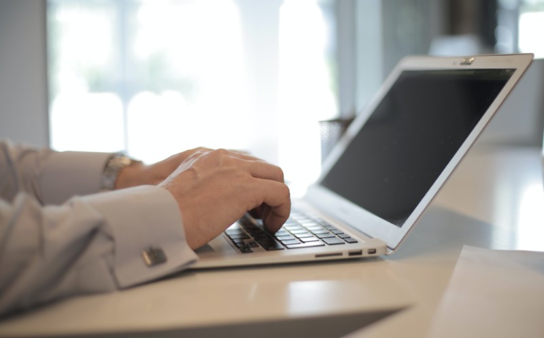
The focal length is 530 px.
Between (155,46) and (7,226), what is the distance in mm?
4390

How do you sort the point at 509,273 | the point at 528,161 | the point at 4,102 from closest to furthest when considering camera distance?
1. the point at 509,273
2. the point at 528,161
3. the point at 4,102

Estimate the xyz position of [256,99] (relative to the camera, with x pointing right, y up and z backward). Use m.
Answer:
(-0.14, 0.63, -4.77)

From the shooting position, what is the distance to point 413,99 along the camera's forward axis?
85 cm

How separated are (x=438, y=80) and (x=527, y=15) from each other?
4459mm

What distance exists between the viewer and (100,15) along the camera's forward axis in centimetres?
447

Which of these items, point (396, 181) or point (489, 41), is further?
point (489, 41)

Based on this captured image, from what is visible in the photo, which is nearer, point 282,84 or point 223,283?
point 223,283

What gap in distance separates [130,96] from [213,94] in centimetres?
74

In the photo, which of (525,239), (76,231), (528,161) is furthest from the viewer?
(528,161)

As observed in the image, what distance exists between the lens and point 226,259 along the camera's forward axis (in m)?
0.57

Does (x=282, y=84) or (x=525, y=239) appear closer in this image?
(x=525, y=239)

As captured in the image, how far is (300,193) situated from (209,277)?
531 millimetres

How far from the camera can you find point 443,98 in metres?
0.76

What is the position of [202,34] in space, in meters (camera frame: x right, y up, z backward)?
(-0.61, 1.19, -4.64)

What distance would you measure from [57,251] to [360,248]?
324mm

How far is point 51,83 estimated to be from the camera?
174 inches

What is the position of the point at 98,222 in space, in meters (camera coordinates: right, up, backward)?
(-0.16, -0.05, -0.50)

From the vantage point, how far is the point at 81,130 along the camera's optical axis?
14.8 ft

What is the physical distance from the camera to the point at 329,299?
48cm

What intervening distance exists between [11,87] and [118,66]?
2.87ft

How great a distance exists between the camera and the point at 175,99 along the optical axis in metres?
4.70

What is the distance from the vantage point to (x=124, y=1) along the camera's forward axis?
14.8 feet
